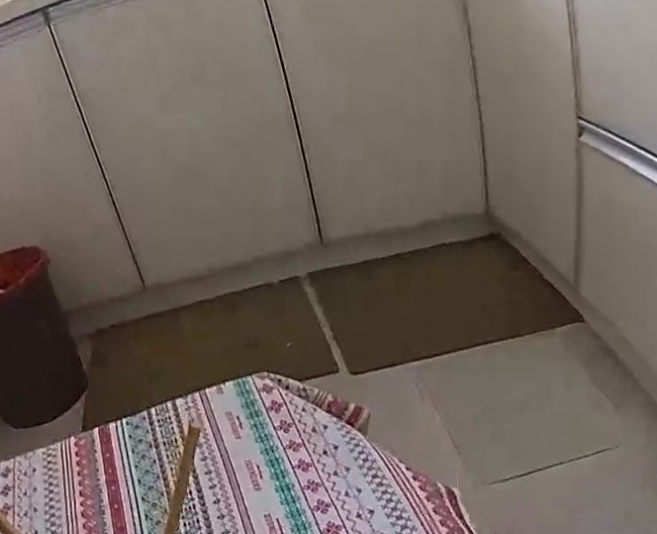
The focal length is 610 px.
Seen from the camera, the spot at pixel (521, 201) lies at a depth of 1.22 m.
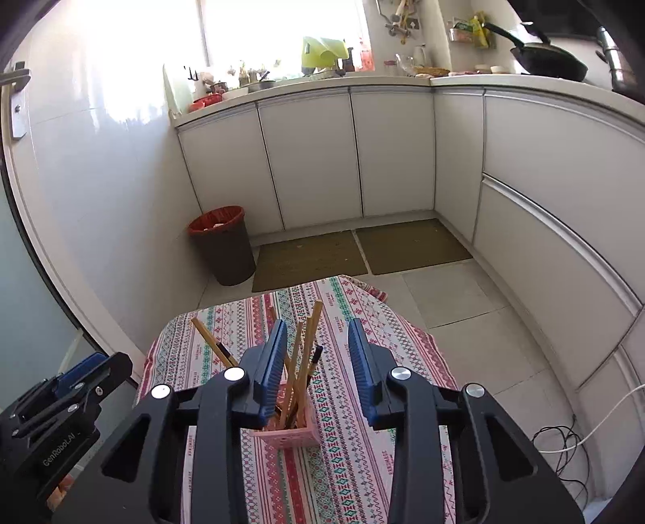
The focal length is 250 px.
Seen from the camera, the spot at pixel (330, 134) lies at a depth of 0.98 m.
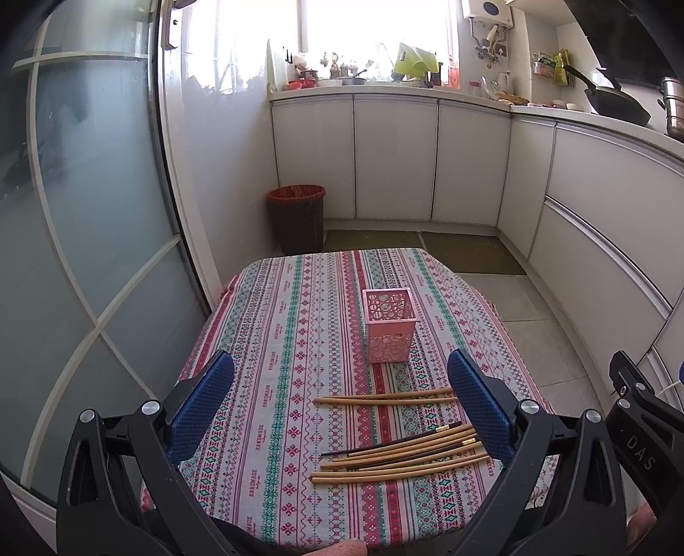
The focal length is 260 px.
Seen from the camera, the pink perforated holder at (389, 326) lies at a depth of 0.36 m.
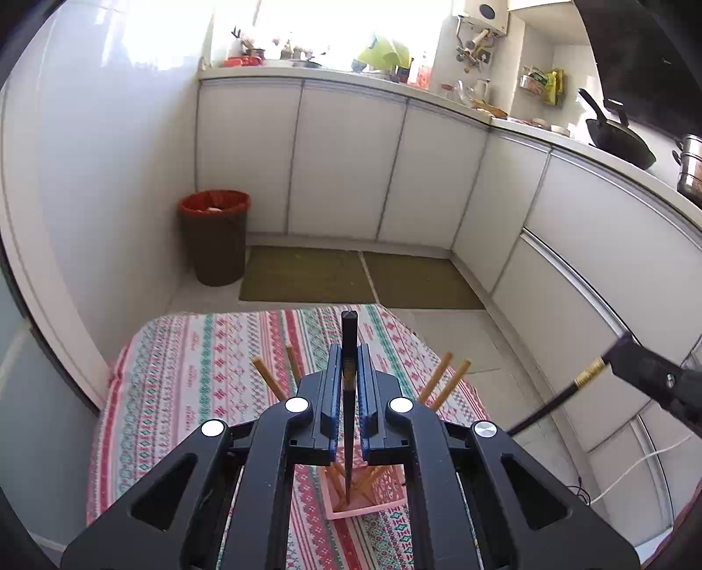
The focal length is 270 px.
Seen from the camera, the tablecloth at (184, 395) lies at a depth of 0.32 m.
